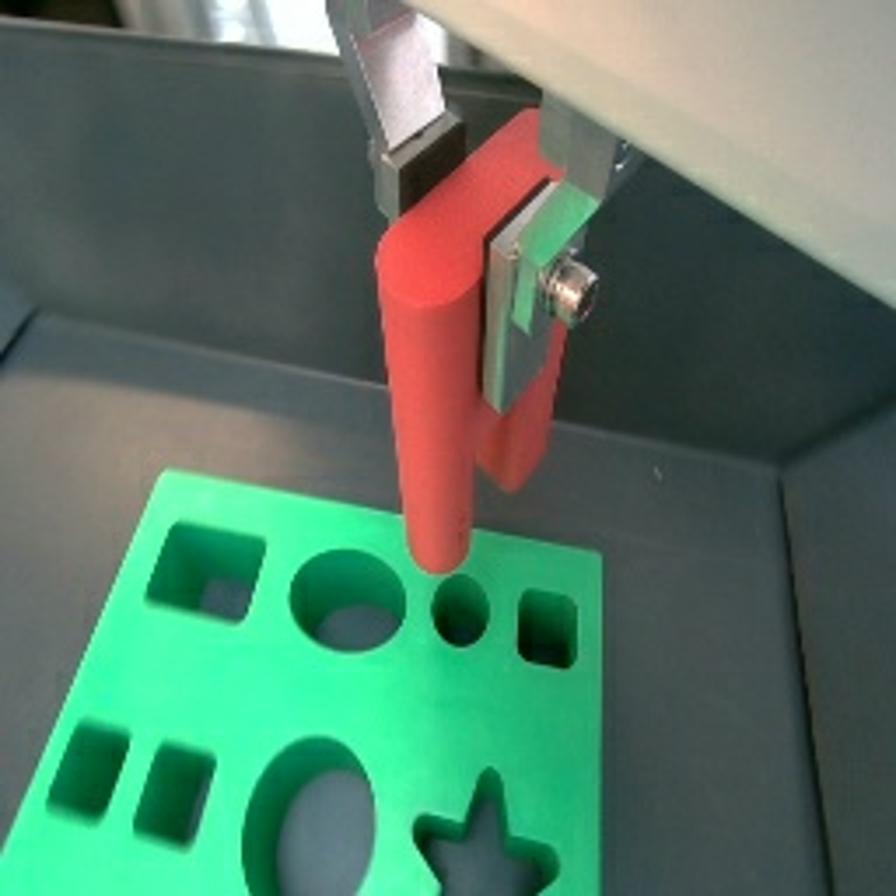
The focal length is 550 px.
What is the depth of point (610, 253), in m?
0.299
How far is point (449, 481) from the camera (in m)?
0.152
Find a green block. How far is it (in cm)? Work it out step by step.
Position in the image: (208, 694)
Edges: (75, 684), (600, 684)
Size in pixels = 600 - 75 = 525 px
Actual size: about 23.1 cm
Distance from the camera = focal length * actual size / size in pixels = 550 * 23.1 / 525 = 24.2 cm
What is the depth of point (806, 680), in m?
0.275
